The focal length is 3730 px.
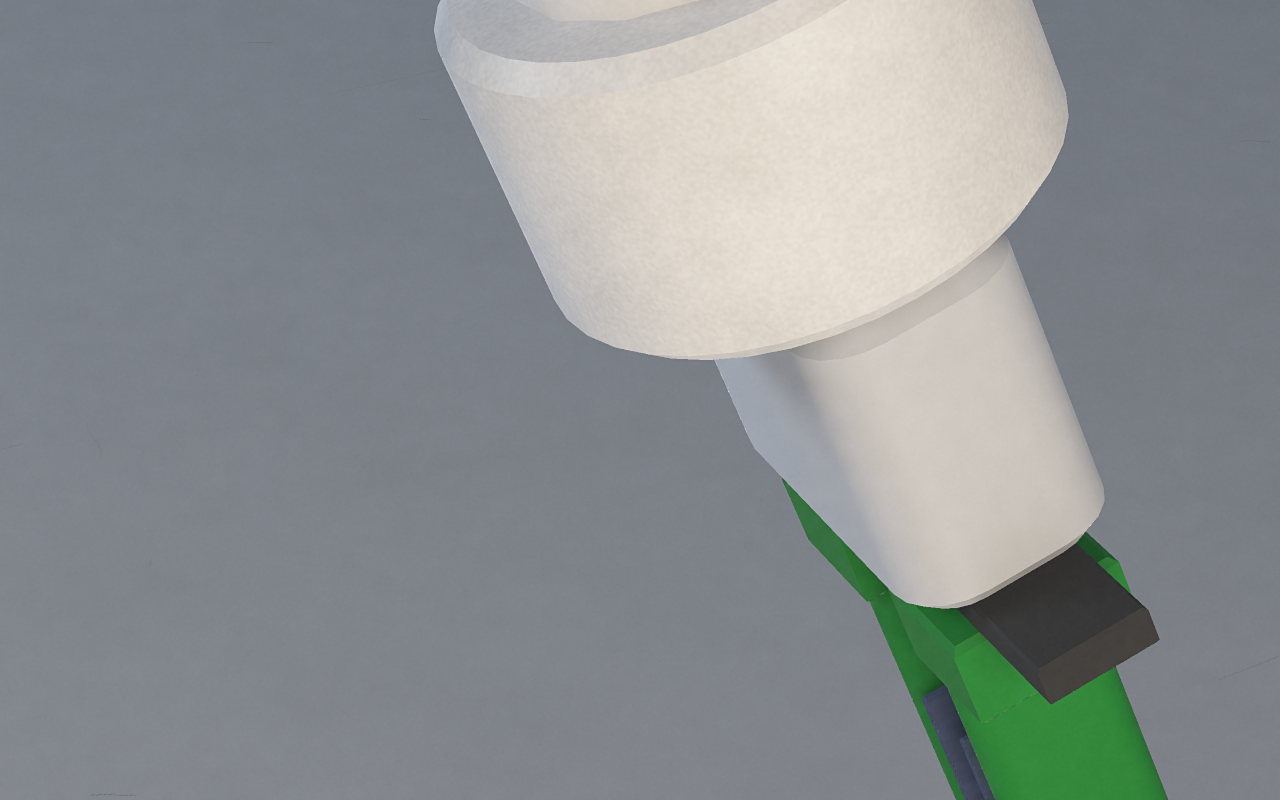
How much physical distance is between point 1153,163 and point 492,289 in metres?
0.34

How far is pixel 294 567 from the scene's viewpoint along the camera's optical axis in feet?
4.14

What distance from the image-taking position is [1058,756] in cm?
51.8

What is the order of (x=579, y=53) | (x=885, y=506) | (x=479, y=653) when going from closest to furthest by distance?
1. (x=579, y=53)
2. (x=885, y=506)
3. (x=479, y=653)

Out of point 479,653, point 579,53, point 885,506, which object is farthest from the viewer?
point 479,653

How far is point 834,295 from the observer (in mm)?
455

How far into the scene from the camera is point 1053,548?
1.587 ft

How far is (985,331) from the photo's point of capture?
0.47 m

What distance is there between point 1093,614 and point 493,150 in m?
0.10

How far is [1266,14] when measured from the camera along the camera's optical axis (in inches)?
74.33

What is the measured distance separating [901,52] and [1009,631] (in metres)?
0.08

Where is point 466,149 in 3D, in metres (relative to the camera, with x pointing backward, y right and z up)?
(-1.675, -0.078, 0.112)

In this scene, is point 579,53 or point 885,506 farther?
point 885,506

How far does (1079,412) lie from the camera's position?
1.40m

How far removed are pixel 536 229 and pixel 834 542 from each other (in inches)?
3.22

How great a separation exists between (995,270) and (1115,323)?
102.9cm

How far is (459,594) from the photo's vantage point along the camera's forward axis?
124.5 centimetres

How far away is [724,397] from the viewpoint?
1.41 meters

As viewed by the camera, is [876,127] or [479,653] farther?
[479,653]

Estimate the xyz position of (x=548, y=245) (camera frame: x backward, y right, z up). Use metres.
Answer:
(-0.469, -0.011, 0.019)

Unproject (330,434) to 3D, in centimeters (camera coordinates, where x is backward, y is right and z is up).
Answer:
(-137.0, -11.4, -1.3)

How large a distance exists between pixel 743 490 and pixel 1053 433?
850 millimetres
